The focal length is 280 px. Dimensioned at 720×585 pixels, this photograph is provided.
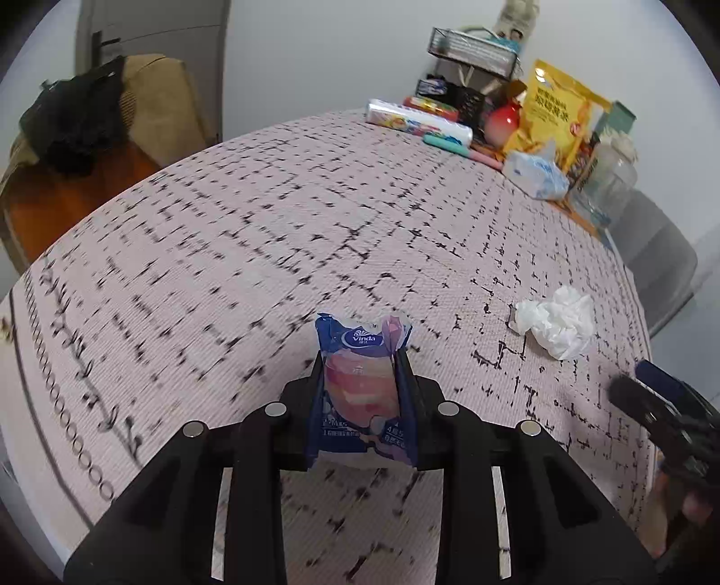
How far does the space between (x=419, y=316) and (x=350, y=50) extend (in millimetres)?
1149

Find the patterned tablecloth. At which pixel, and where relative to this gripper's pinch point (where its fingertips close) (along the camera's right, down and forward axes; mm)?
(225, 252), offset (-99, -61, 56)

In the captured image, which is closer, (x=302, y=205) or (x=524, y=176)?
(x=302, y=205)

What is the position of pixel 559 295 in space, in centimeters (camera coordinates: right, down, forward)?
(15.6, 0.5, 17.5)

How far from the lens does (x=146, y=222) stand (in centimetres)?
19.2

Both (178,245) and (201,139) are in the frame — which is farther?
(201,139)

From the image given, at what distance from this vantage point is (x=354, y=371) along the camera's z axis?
102mm

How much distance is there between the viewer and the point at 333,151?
33.3 centimetres

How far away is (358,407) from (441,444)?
3.5 cm

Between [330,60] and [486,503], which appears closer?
[486,503]

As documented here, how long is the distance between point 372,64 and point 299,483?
3.894ft

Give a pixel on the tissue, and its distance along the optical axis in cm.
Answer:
(558, 322), 16.3 cm

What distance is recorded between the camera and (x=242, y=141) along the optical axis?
1.054 ft

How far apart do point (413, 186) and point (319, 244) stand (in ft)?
0.52

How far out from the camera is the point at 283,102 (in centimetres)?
110.1

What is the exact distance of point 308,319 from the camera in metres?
0.17

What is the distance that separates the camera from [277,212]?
22.8cm

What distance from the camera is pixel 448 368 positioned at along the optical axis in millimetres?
161

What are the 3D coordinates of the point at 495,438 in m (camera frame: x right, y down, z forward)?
(0.039, 0.043, 0.064)
